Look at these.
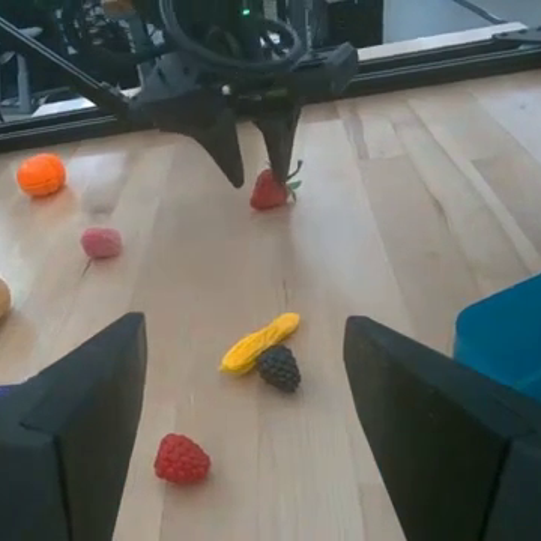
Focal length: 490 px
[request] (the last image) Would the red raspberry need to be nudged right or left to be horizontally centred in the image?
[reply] right
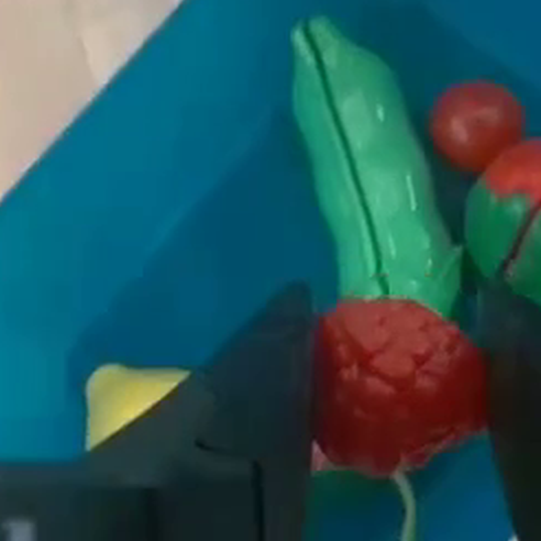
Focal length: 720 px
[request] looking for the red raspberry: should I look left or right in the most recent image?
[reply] right
